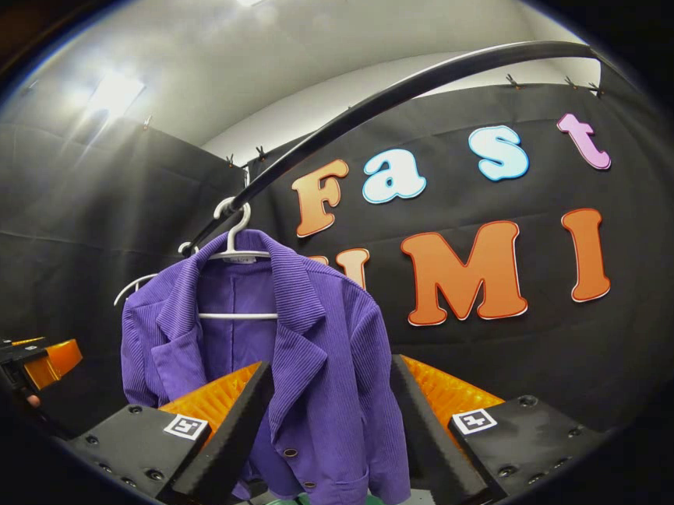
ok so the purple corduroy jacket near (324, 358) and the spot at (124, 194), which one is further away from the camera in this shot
the spot at (124, 194)
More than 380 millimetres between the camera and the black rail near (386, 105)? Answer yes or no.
no
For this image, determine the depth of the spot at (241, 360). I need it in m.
around 0.353 metres
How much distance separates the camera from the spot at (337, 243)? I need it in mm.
around 1024 millimetres
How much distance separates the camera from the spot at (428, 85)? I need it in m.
around 0.128 metres
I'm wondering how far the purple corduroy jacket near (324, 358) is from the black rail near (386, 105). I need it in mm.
around 327 millimetres
